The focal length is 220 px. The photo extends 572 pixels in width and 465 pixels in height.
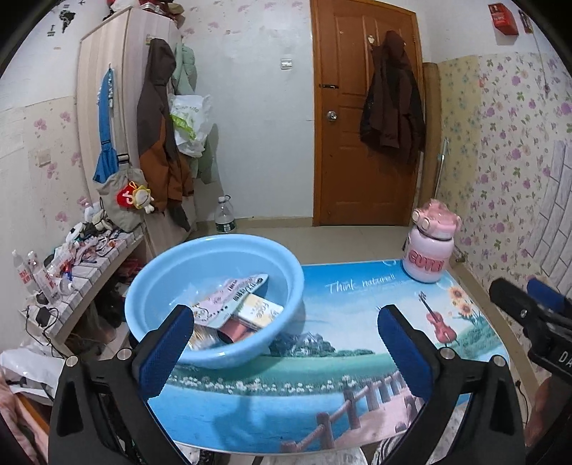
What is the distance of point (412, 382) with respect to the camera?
0.200 feet

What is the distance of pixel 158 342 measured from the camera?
6.8cm

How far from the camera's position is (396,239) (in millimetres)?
1610

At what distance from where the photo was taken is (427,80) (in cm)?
107.3

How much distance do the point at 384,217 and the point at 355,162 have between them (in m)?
0.57

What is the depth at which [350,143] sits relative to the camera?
4.808 feet

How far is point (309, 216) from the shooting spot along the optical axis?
178.7 cm

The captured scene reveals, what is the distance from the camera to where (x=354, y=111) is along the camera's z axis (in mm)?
1339

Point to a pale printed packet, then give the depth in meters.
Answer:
(232, 293), 0.305 meters

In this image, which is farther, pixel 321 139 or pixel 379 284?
pixel 321 139

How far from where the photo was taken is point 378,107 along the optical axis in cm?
116.0

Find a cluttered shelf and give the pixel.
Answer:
(82,250)

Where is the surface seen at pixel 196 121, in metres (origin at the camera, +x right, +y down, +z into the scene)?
(-0.471, -0.633, 0.965)

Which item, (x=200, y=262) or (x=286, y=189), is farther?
(x=286, y=189)

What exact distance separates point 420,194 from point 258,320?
1.79 m

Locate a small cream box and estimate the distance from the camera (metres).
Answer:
(259,309), 0.288 metres

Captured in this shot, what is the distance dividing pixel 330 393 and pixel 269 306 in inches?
5.84

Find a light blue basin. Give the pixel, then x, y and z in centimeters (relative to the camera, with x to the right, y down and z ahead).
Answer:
(168, 272), at (-18.9, 5.0, 31.7)

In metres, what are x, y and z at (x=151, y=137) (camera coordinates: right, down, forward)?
(-0.620, -0.478, 0.792)

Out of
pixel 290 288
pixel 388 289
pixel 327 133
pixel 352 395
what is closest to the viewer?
pixel 352 395

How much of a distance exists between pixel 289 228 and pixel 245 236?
141.3cm
